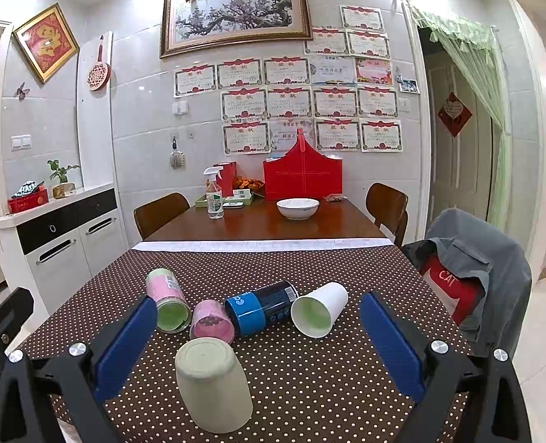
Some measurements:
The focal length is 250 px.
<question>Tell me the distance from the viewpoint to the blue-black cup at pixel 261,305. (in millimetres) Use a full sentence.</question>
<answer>Looking through the camera, the blue-black cup at pixel 261,305 is about 378 millimetres away.</answer>
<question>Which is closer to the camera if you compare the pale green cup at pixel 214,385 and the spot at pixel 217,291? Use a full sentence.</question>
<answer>Of the pale green cup at pixel 214,385 and the spot at pixel 217,291, the one in front from the camera's view is the pale green cup at pixel 214,385.</answer>
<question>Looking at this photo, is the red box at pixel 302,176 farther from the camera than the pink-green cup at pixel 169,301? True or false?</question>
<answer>true</answer>
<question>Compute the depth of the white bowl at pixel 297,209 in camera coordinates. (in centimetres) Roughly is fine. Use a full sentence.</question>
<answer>In camera coordinates, the white bowl at pixel 297,209 has a depth of 95 centimetres.</answer>
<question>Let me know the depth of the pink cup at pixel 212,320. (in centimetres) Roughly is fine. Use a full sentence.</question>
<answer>Measured from the camera, the pink cup at pixel 212,320 is 34 centimetres away.</answer>
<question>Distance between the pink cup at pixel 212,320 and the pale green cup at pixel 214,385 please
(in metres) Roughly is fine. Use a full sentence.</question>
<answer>The estimated distance from the pale green cup at pixel 214,385 to the pink cup at pixel 212,320 is 0.15 metres.</answer>
